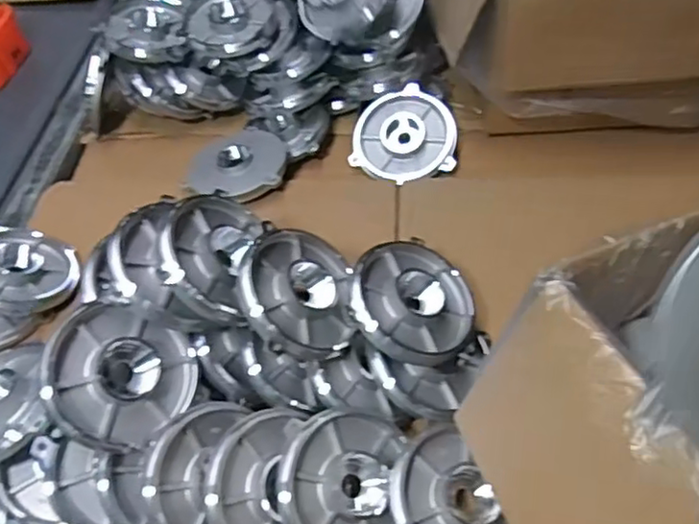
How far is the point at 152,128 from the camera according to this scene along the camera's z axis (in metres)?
0.87

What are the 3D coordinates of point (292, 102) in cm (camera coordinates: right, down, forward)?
(-7.0, -19.6, 81.3)

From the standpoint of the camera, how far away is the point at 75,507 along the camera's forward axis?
0.49 metres

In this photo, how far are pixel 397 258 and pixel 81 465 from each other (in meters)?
0.30

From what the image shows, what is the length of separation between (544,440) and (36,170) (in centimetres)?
68.4

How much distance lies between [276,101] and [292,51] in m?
0.07

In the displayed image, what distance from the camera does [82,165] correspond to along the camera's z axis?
0.82 m

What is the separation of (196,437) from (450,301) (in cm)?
23.9

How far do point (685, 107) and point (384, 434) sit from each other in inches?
20.29

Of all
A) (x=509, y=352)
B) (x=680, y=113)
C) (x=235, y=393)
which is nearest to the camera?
(x=509, y=352)

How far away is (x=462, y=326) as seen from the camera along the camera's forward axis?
569 millimetres

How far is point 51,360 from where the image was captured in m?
0.46

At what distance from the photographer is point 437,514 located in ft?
1.56

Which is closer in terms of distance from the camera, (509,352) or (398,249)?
(509,352)

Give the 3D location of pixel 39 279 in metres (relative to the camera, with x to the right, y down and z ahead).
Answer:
(-0.309, 0.018, 0.660)

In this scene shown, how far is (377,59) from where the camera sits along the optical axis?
835 millimetres

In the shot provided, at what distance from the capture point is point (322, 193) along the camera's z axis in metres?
0.75

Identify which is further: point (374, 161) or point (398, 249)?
point (374, 161)

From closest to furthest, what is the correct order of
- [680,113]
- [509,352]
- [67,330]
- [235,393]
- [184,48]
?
[509,352] → [67,330] → [235,393] → [680,113] → [184,48]

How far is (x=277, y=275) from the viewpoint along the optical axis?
52.9cm

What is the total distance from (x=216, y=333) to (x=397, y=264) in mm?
167

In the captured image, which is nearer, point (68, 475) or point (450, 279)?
point (68, 475)

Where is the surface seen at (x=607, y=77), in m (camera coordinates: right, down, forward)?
(0.277, -0.199, 0.712)
